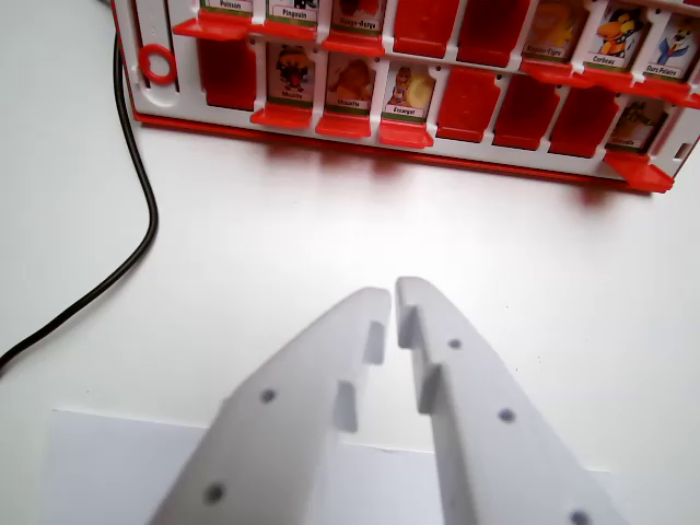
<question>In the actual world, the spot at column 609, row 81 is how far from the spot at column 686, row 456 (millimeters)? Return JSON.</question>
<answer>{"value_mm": 207}</answer>
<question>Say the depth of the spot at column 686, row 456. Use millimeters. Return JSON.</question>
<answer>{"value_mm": 206}</answer>
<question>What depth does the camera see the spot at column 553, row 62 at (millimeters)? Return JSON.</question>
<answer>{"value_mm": 188}</answer>
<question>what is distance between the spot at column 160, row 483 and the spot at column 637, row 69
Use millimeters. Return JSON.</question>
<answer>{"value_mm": 311}</answer>
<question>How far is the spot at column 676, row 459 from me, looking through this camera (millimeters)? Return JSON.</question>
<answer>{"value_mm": 205}</answer>
